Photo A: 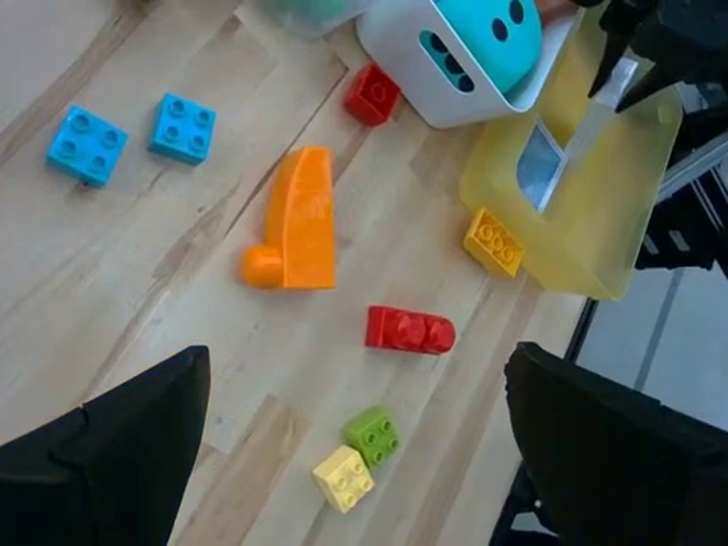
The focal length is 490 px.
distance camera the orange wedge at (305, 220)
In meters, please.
0.32 metres
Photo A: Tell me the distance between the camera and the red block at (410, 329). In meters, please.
0.36 metres
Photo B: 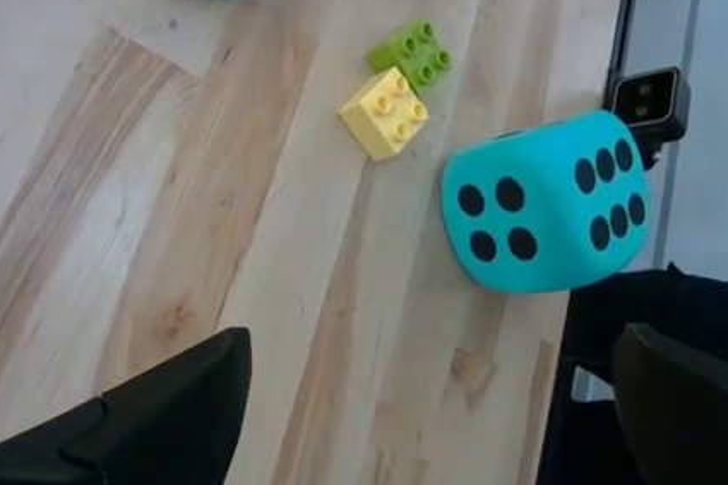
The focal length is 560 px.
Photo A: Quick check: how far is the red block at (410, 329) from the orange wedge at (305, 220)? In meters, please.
0.11 metres
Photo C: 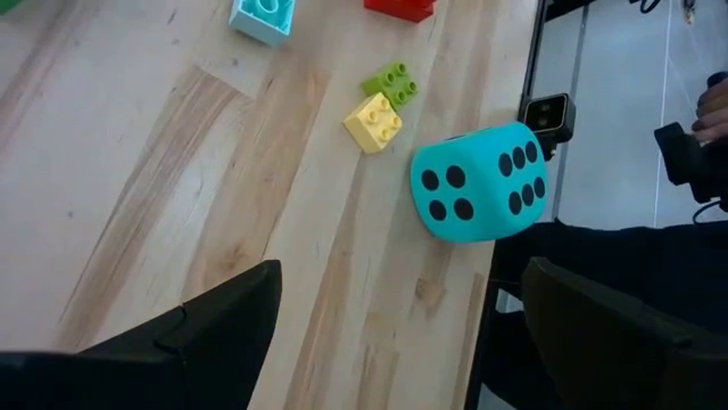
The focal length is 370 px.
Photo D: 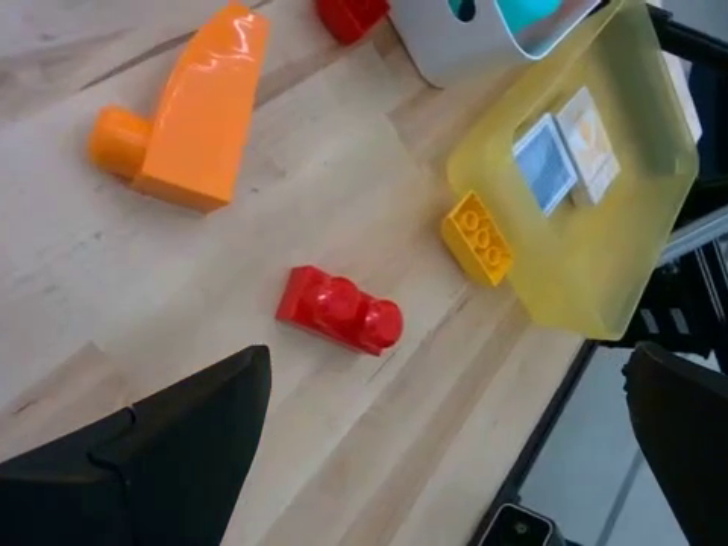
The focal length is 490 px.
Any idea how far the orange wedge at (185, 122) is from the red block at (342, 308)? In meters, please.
0.11 metres
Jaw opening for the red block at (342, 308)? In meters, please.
0.03 metres
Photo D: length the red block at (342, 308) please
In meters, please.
0.07 metres
